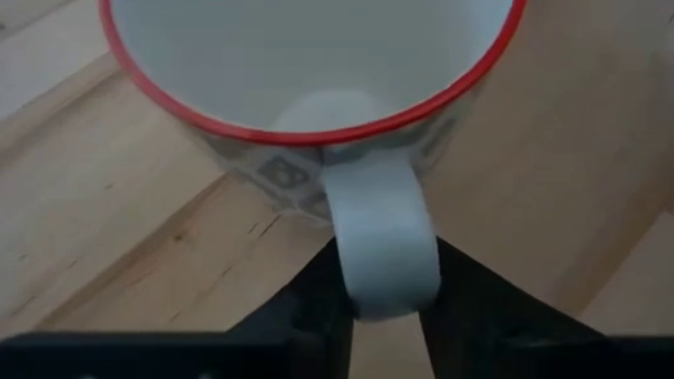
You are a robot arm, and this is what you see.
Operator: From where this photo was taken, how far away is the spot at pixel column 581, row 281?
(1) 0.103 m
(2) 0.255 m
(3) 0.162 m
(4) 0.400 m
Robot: 3
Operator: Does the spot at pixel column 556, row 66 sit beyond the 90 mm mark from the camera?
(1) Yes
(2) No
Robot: 1
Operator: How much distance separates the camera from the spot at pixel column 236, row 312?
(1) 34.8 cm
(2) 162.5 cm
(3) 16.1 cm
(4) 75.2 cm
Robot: 3
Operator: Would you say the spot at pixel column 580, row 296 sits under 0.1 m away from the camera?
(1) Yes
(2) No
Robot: 2
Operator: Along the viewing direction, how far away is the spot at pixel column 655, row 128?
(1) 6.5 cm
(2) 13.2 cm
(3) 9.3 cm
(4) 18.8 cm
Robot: 4
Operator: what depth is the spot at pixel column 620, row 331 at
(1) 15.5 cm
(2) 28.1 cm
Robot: 1
